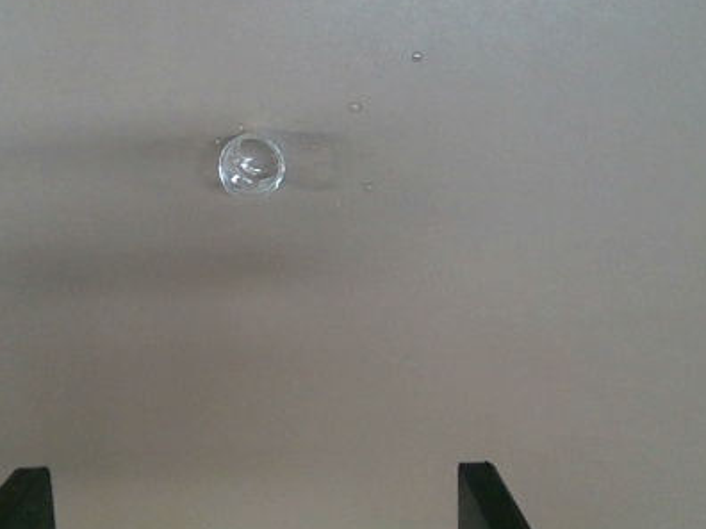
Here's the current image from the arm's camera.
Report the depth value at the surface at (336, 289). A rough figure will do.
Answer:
0.62 m
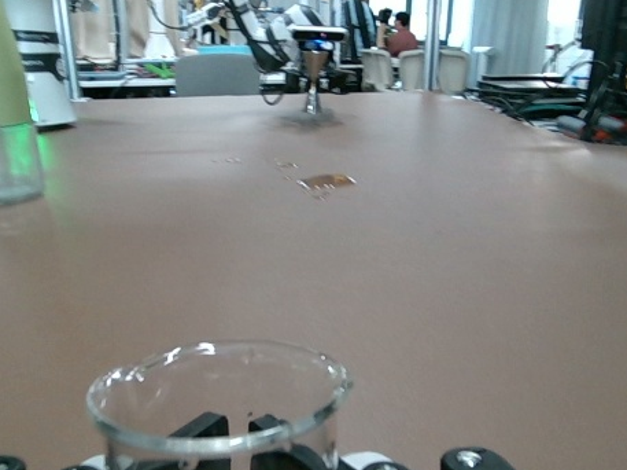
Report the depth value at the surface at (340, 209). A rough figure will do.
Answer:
0.55 m
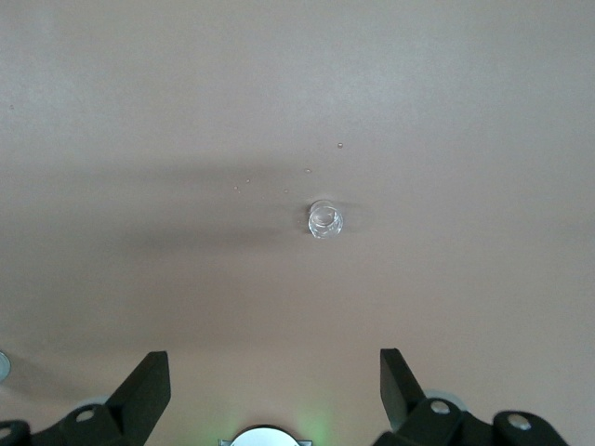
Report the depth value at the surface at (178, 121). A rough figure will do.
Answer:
0.55 m
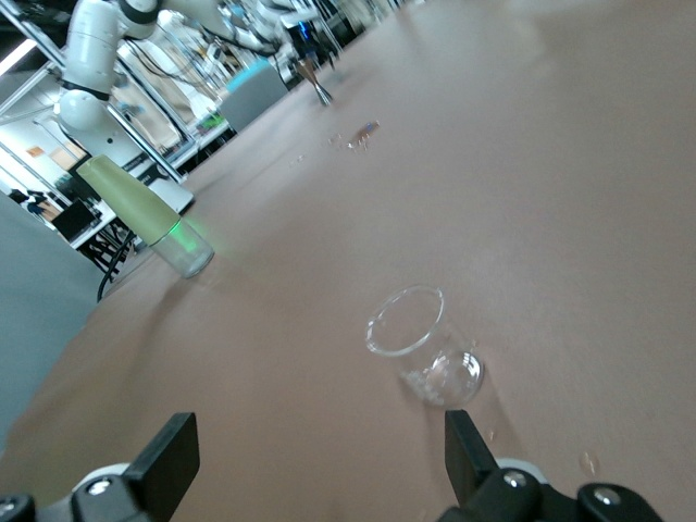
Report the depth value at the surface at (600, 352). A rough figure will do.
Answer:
0.22 m
